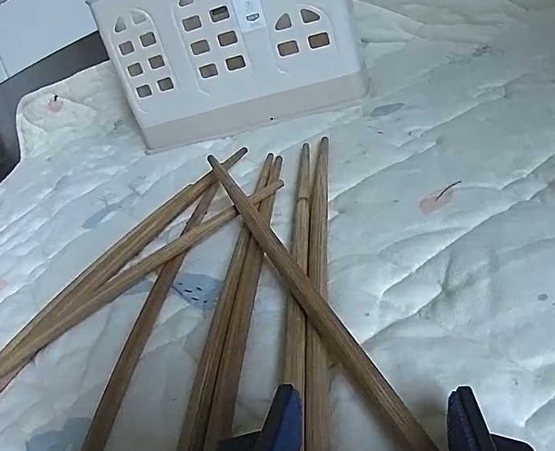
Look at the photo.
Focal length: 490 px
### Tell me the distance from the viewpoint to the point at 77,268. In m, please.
0.276 m

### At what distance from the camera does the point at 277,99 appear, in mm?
354 mm

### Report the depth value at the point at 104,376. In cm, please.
18.9 cm

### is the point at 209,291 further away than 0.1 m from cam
yes

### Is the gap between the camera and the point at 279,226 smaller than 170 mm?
no

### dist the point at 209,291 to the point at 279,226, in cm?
4.8 cm

